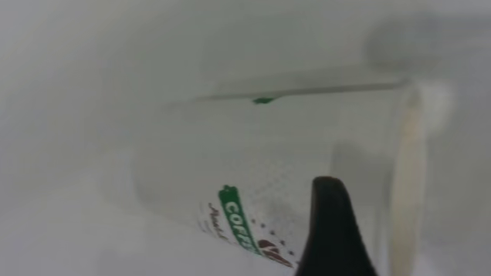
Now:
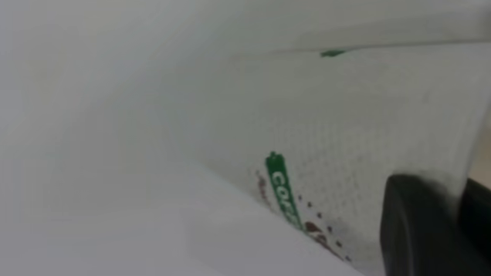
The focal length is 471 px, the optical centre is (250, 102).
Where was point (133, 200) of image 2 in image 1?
[40, 248]
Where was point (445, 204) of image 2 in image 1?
on the gripper
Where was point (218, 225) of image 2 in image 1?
[128, 261]
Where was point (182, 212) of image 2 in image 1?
[92, 253]
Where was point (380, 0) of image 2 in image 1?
[259, 58]
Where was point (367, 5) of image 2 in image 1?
[249, 62]
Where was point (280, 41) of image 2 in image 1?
[179, 92]
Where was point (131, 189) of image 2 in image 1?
[38, 236]
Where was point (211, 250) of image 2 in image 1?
out of view
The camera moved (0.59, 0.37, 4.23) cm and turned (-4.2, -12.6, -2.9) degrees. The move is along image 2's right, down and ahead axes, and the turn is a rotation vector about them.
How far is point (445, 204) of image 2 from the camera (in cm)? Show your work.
In image 1: it moves with the camera, so can't triangulate
Estimated depth ≈ 12.2 cm
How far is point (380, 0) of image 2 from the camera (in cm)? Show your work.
In image 1: (259, 58)
Lens distortion: small
Corrected for the turn = (259, 58) rotated by (4.2, 12.6, 2.9) degrees = (369, 24)
Shift in y = 24 - 0 = 24 px
Pixels from centre = 24 - 102 = -78 px
Depth = (focal length · move down - pixels from centre · move ahead) / shift = (471 · 0.37 - (-78) · 4.23) / 24 = (174.27 - (-329.94)) / 24 = 504.21 / 24 = 21.0 cm
